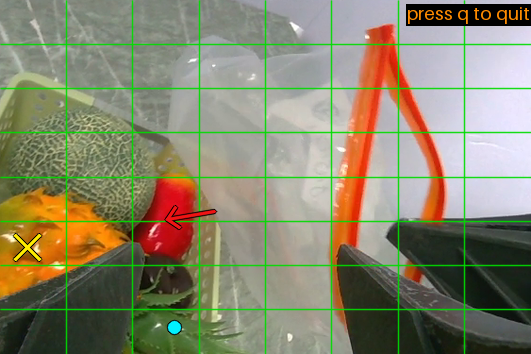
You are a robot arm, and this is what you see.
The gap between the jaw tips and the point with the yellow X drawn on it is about 13.5 cm.
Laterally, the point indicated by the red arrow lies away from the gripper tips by 8.7 cm to the left.
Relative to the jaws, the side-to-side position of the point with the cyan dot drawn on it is 5.5 cm to the left.
